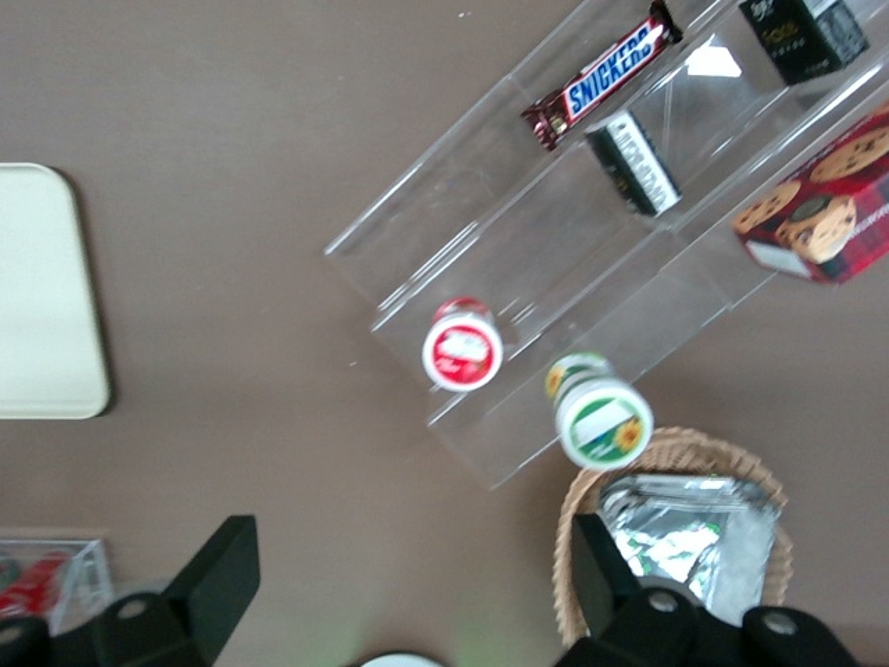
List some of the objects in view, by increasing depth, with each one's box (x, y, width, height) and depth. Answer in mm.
red cookie box: [733, 101, 156, 182]; 290 mm
green and white jar: [546, 353, 107, 118]; 320 mm
small black box: [739, 0, 131, 85]; 353 mm
chocolate bar: [586, 113, 95, 104]; 364 mm
white round object: [422, 310, 82, 82]; 376 mm
chocolate bar: [522, 0, 160, 150]; 453 mm
clear plastic container: [326, 0, 407, 310]; 518 mm
clear acrylic tiered shelf: [326, 0, 563, 486]; 520 mm
silver foil package: [599, 475, 180, 150]; 537 mm
woven basket: [553, 428, 239, 218]; 552 mm
white tray: [0, 164, 110, 256]; 572 mm
clear plastic container: [0, 538, 114, 97]; 627 mm

